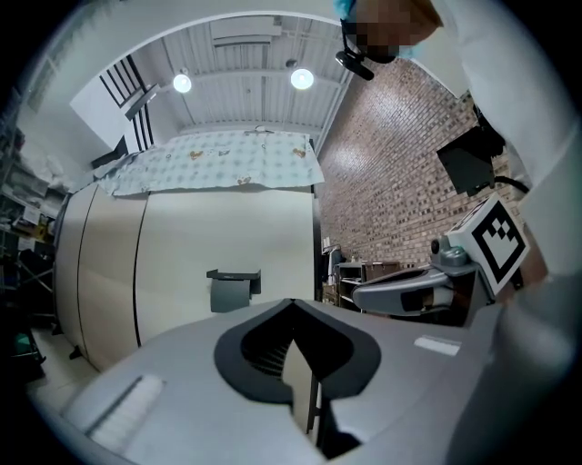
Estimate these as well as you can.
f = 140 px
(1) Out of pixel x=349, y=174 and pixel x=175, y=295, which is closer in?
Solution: pixel x=175, y=295
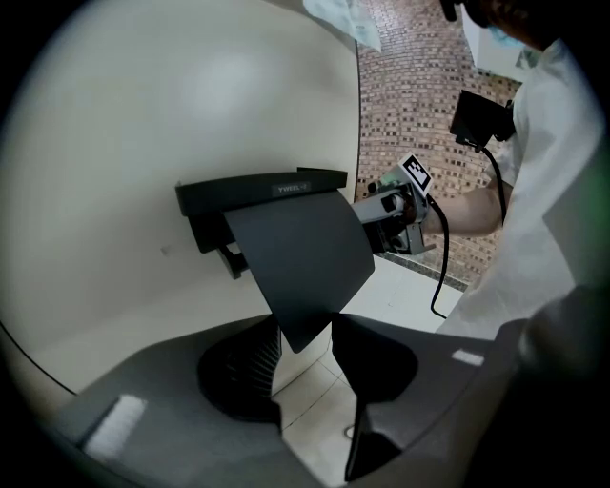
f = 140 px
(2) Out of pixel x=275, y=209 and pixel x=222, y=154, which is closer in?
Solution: pixel x=275, y=209
